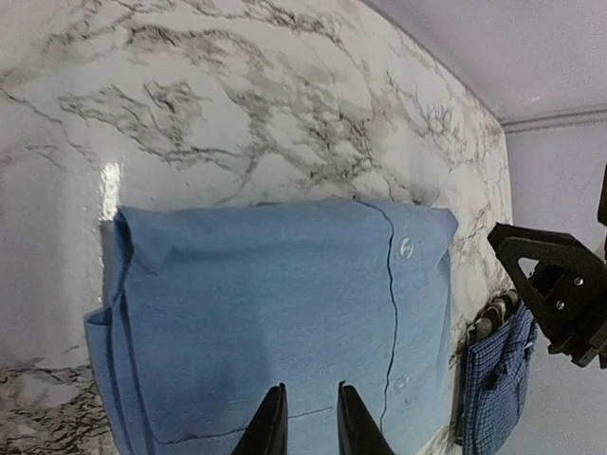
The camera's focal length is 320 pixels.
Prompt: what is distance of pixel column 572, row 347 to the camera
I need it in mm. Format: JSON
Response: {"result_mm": 160}

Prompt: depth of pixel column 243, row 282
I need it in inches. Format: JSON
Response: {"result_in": 5.3}

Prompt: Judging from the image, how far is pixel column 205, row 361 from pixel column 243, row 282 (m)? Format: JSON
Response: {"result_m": 0.038}

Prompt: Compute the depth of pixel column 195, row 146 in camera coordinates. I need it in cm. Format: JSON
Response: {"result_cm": 14.6}

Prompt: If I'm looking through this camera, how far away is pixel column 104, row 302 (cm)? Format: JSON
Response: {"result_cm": 11.5}

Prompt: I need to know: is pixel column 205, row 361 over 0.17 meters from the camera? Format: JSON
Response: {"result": false}

